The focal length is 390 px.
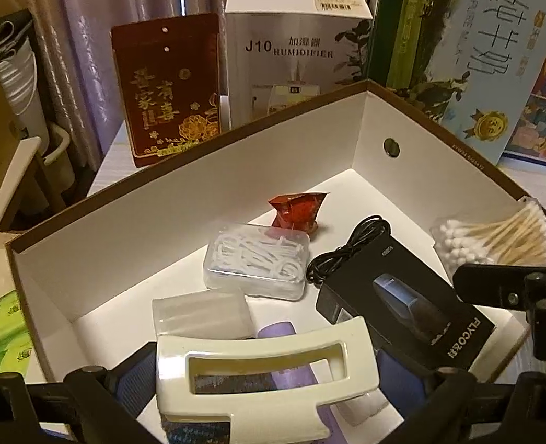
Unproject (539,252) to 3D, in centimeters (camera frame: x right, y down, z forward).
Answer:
(14.2, 1.3, 17.2)

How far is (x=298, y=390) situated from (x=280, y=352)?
0.016 metres

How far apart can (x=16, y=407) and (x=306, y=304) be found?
275 millimetres

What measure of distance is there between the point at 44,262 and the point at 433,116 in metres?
0.397

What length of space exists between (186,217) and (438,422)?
0.275 m

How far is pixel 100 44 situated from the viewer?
1181 millimetres

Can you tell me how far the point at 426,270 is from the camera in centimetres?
29.8

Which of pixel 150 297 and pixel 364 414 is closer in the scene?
pixel 364 414

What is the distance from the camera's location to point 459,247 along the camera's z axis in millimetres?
170

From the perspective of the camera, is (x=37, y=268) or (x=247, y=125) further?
(x=247, y=125)

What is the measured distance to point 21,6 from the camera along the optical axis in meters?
1.028

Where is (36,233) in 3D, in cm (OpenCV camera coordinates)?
(-15.9, 0.5, 22.8)

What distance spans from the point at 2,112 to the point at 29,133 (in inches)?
8.99

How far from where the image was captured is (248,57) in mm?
344

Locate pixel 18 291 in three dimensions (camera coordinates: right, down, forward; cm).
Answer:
(-15.6, 3.9, 19.9)

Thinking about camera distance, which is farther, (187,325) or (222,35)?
(222,35)

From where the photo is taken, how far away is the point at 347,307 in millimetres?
279

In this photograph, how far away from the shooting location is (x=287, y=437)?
11.9cm

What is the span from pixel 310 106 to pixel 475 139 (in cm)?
22.7

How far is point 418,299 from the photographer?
0.919 feet

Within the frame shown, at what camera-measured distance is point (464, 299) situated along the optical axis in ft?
0.521

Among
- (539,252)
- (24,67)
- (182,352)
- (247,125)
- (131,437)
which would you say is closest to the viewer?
(131,437)

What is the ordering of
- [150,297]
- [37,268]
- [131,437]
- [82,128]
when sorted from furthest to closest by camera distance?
[82,128] > [150,297] > [37,268] > [131,437]
